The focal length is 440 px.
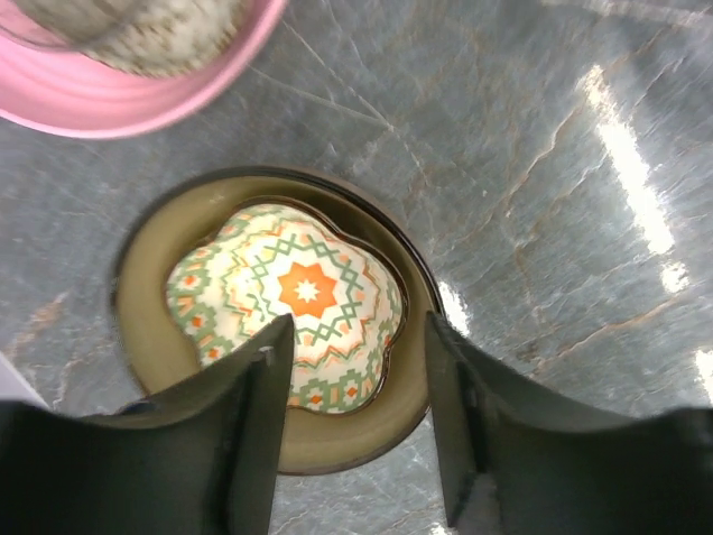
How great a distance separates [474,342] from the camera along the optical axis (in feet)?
0.742

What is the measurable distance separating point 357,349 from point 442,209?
7.6 centimetres

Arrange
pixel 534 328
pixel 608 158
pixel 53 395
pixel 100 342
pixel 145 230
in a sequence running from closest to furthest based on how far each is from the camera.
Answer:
pixel 145 230 < pixel 608 158 < pixel 534 328 < pixel 100 342 < pixel 53 395

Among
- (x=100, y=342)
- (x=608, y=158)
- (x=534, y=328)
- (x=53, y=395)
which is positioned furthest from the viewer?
(x=53, y=395)

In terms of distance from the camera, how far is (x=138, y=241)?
0.529ft

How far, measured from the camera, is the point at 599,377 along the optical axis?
0.223 metres

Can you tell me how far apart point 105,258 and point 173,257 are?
90mm

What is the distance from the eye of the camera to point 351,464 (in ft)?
0.593

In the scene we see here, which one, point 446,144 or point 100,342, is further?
point 100,342

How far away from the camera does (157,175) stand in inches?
8.57

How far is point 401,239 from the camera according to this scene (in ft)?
0.505

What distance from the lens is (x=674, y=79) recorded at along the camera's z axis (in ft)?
0.568

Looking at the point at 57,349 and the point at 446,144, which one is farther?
the point at 57,349

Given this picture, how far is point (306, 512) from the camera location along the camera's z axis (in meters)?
0.285

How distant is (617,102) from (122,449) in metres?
0.207

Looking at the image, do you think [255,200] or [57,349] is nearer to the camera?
[255,200]

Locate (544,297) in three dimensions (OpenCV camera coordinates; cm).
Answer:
(9.2, 1.5, 21.2)

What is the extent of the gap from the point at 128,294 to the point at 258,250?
0.056 metres

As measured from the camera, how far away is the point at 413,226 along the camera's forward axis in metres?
0.209

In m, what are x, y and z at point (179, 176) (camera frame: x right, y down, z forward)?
(-0.087, -0.045, 0.216)

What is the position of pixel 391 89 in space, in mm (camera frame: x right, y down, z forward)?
(15, -77, 189)

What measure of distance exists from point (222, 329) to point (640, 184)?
19.8 cm

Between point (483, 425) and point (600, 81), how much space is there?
167 mm
